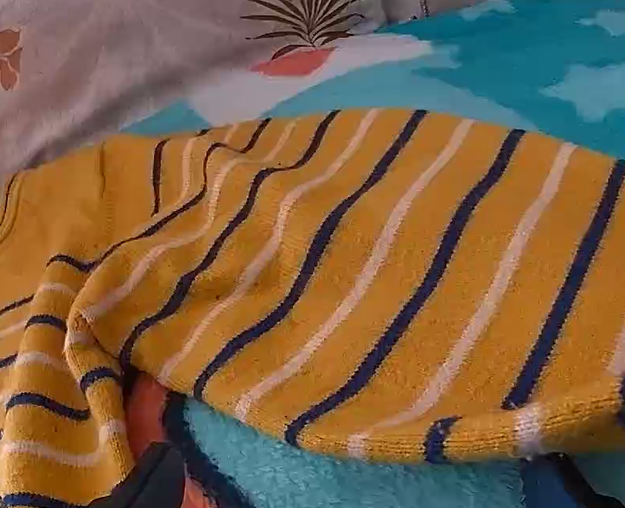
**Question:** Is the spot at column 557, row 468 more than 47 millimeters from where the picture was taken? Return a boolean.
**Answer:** True

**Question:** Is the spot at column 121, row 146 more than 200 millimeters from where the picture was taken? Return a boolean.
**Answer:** True

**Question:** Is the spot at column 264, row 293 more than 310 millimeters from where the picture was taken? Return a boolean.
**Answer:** False

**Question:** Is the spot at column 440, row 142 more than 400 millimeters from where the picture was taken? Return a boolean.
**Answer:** False

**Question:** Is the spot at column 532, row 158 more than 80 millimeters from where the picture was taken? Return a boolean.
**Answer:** True

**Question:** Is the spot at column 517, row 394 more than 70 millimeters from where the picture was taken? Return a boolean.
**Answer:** True

